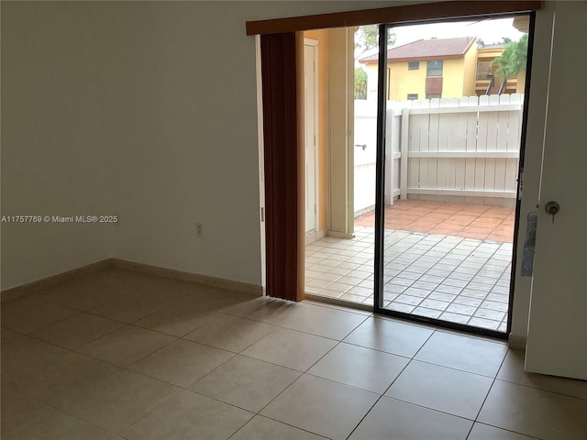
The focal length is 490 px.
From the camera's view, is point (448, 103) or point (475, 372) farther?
point (448, 103)

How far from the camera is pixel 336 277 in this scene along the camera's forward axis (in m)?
4.07

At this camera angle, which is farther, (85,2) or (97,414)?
(85,2)

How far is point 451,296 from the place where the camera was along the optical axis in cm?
364

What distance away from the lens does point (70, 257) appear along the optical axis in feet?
13.3

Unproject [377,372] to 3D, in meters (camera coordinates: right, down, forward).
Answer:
(0.44, 0.79, 2.54)

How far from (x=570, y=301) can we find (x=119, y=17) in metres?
3.67

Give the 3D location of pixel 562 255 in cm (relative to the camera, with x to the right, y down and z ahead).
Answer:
(131, 17, 239)

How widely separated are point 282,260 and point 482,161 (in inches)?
125

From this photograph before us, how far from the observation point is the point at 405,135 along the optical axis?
582cm

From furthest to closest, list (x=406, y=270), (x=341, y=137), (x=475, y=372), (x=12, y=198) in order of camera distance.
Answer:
(x=341, y=137) → (x=406, y=270) → (x=12, y=198) → (x=475, y=372)

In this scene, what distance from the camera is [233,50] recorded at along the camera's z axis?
3.40 m

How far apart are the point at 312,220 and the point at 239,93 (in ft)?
6.75

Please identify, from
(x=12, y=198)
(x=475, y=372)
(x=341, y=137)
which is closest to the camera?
(x=475, y=372)

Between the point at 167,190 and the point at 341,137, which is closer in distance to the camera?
the point at 167,190

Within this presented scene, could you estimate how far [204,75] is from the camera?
355cm

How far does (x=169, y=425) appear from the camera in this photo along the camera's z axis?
2.13 meters

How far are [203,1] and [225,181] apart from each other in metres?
1.28

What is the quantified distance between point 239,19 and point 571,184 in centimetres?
230

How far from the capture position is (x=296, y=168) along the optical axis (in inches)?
131

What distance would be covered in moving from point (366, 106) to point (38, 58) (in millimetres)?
3583

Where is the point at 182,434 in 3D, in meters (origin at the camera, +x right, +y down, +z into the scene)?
(-0.47, 0.91, 2.07)

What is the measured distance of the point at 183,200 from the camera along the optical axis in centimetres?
386
